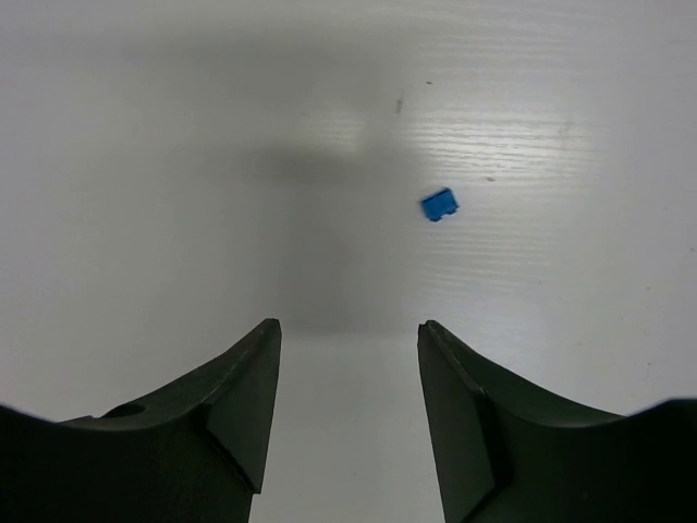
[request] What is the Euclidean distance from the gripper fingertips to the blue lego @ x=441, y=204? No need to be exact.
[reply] 90 mm
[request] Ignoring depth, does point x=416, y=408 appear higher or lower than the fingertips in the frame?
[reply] lower
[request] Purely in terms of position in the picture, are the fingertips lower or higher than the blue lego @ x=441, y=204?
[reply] lower
